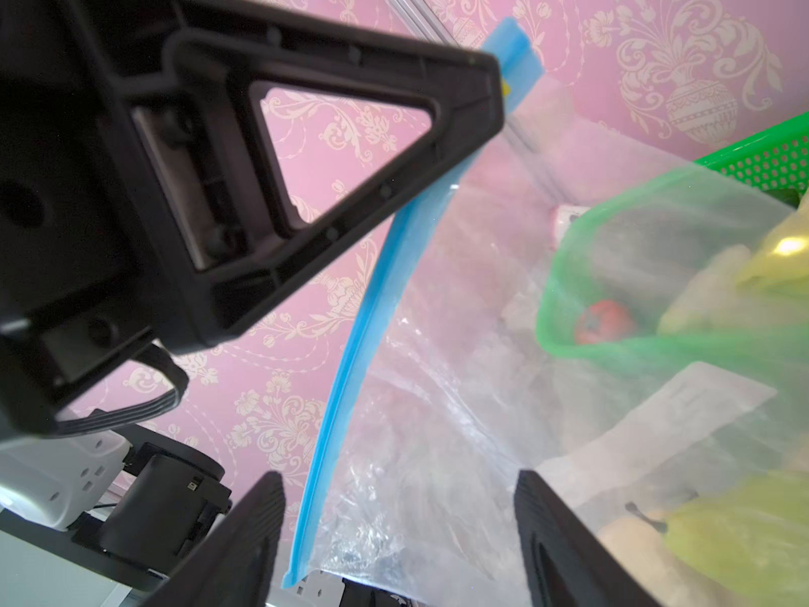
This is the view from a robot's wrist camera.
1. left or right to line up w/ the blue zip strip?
right
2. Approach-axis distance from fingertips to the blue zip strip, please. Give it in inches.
1.3
